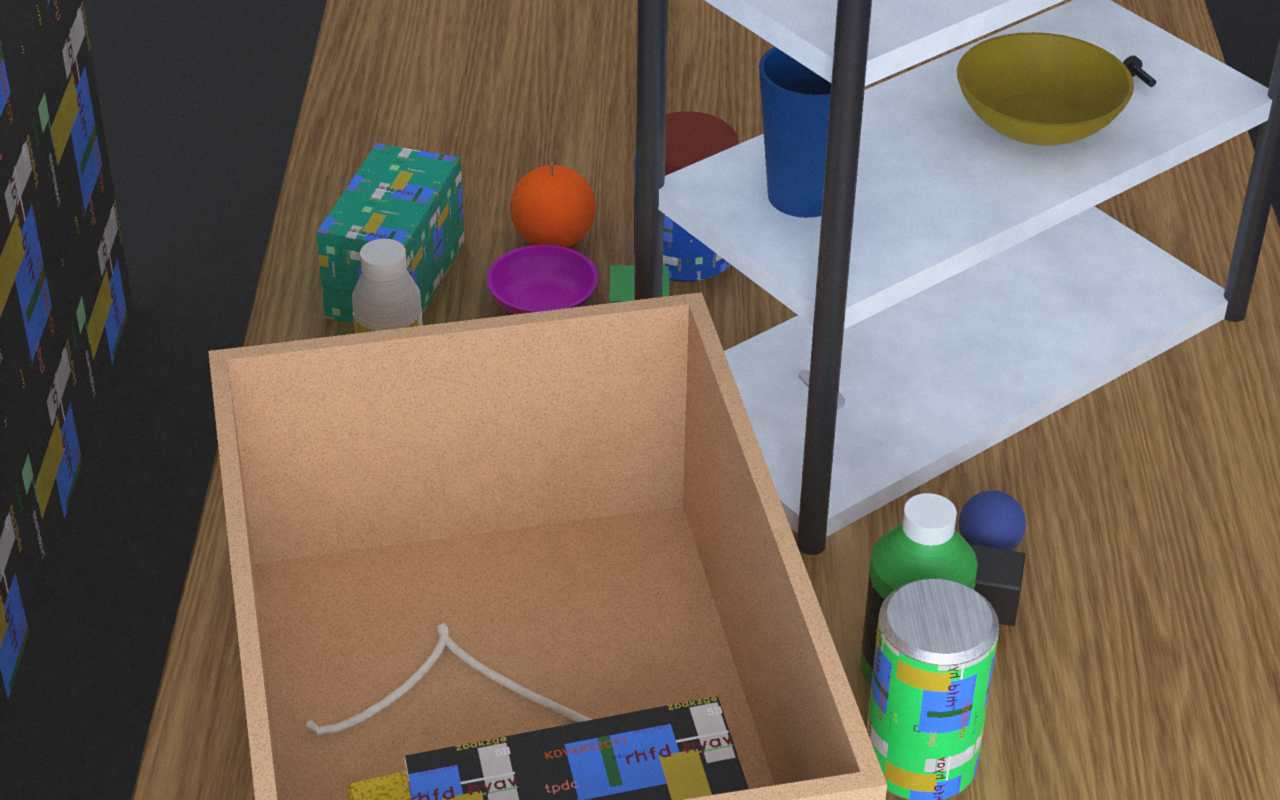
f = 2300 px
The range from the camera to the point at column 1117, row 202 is 1.8 m.
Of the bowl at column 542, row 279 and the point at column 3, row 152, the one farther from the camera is the point at column 3, row 152.
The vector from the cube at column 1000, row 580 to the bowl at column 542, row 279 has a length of 0.5 m.
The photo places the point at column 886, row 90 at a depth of 1.6 m.
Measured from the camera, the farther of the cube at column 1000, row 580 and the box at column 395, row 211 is the box.
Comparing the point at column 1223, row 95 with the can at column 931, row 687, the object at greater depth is the point at column 1223, row 95.
